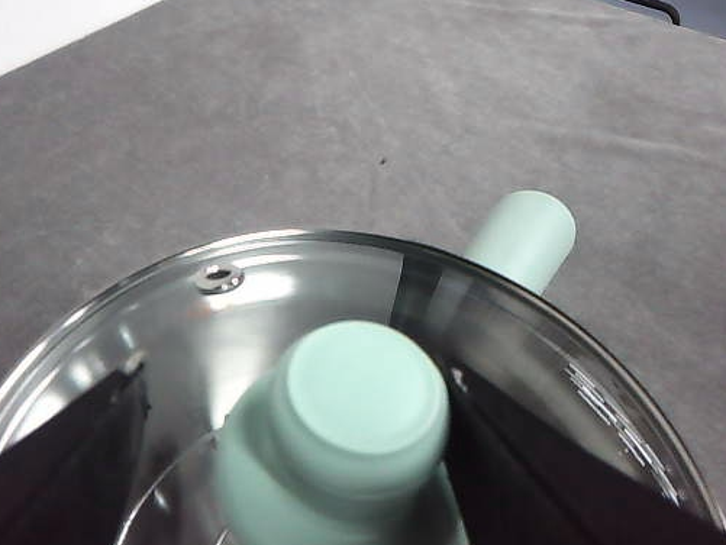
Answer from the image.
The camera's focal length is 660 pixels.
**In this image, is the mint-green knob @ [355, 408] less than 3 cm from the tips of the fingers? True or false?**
True

